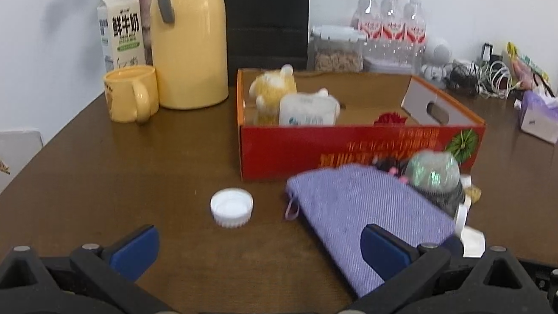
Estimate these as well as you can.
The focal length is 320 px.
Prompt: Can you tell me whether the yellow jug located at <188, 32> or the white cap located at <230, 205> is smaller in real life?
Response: white cap

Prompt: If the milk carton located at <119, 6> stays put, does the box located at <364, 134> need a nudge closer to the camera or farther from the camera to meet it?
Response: farther

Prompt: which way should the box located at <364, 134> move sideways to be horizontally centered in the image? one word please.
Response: left

